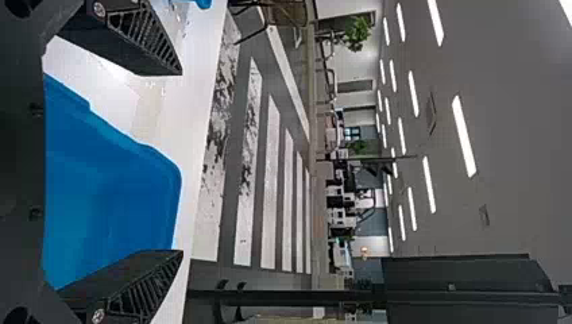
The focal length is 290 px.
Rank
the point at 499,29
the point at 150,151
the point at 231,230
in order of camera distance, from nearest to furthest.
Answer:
1. the point at 150,151
2. the point at 231,230
3. the point at 499,29

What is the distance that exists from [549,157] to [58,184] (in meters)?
3.282

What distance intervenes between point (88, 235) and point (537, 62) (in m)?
3.437

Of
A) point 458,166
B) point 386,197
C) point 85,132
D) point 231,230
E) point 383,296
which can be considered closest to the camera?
point 85,132

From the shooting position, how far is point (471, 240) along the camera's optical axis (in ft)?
12.775

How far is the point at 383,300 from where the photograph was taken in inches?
53.23

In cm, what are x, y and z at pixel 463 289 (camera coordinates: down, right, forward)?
(59.2, 79.7, 133.5)

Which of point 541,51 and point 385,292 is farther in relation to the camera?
point 541,51

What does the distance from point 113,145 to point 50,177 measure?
0.229 ft

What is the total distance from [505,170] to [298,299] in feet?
9.493

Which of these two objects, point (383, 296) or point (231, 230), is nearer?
point (383, 296)

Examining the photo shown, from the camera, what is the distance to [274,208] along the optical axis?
12.449 ft

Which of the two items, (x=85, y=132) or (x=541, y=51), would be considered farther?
(x=541, y=51)

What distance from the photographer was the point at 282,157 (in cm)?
436.0

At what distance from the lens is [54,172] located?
305mm

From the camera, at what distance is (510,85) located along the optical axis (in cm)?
296.2

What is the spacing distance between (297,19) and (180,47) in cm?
223.1

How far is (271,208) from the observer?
3662 mm

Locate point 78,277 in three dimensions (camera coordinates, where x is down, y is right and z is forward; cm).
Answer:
(13.1, -23.7, 32.6)

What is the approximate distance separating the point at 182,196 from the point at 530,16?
346.6 centimetres

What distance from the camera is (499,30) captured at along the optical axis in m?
3.101

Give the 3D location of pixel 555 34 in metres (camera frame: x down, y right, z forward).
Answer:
(-1.034, 2.166, 2.383)

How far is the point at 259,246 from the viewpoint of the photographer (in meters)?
3.117
